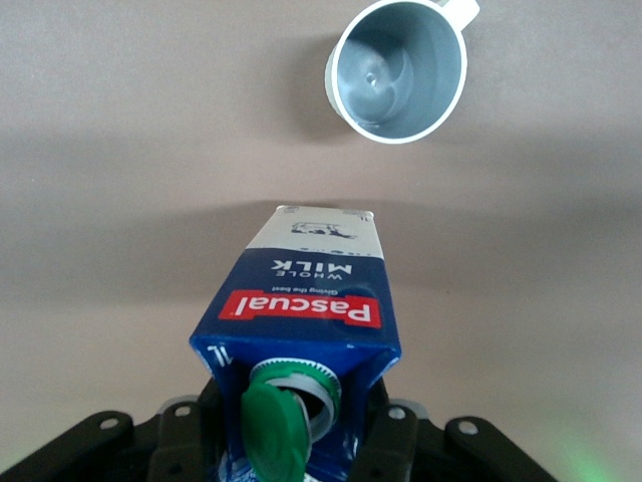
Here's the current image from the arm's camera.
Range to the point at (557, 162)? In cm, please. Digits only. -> 36.0
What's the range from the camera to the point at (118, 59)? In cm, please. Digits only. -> 30.4
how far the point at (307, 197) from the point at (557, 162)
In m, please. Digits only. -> 0.235
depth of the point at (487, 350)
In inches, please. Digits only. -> 17.1
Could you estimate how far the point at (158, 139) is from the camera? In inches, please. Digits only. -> 12.9
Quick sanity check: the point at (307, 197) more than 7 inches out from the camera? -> Yes
